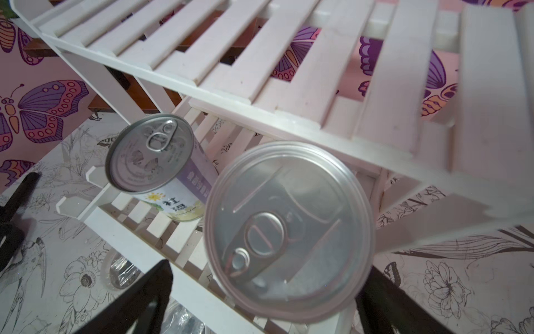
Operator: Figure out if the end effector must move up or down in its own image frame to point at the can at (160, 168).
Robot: up
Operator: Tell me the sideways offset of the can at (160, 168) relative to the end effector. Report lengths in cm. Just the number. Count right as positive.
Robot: -8.3
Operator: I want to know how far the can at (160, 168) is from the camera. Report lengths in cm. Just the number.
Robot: 15.0
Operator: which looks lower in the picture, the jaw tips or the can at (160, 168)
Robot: the jaw tips
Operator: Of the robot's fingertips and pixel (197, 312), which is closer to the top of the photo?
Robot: the robot's fingertips
